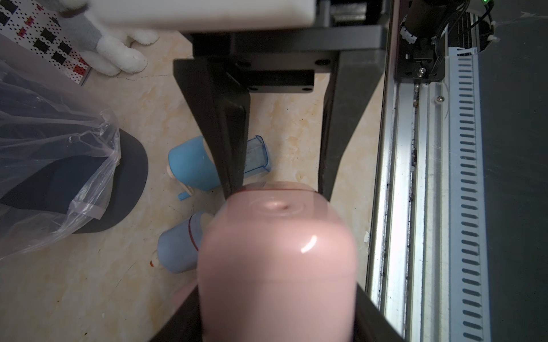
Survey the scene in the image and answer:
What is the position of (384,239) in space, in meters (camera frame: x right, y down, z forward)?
(0.153, 0.094, 0.274)

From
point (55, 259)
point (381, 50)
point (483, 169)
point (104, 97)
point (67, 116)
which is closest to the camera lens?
point (381, 50)

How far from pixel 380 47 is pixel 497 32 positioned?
1.449 ft

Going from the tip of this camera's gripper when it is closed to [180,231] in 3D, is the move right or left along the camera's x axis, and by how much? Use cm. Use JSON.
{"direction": "left", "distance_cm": 11.8}

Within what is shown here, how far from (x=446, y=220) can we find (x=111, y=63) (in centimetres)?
71.6

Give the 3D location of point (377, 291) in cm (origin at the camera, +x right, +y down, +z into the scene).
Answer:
(13.4, 15.3, 25.6)

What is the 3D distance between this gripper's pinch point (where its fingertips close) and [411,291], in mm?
251

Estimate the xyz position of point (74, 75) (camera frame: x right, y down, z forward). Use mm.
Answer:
(-565, -245, 536)

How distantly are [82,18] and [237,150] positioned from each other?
20.32 inches

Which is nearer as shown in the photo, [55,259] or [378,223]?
[378,223]

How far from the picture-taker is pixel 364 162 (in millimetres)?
308

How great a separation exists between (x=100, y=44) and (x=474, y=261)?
2.423 feet

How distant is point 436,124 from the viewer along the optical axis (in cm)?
30.1

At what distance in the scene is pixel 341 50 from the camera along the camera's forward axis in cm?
8.0

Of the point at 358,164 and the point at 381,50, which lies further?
the point at 358,164

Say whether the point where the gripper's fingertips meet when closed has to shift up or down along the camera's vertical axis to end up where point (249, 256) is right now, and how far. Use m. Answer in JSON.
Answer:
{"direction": "up", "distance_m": 0.028}

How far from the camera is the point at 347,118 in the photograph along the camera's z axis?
9.1 cm

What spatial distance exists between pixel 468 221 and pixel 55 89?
1.781ft

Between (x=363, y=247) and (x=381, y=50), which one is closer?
(x=381, y=50)

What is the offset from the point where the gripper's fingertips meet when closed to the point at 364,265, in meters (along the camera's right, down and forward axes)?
(0.121, 0.075, 0.172)

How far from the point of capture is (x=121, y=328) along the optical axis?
0.30 m

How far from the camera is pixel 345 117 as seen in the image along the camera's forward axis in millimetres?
91

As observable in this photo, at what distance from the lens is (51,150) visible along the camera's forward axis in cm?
22.0

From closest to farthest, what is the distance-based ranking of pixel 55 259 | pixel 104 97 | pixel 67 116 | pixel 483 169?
pixel 67 116 → pixel 483 169 → pixel 55 259 → pixel 104 97

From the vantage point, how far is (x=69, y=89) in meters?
0.25

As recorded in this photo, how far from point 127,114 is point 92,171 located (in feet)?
0.74

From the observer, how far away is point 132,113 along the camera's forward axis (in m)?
0.44
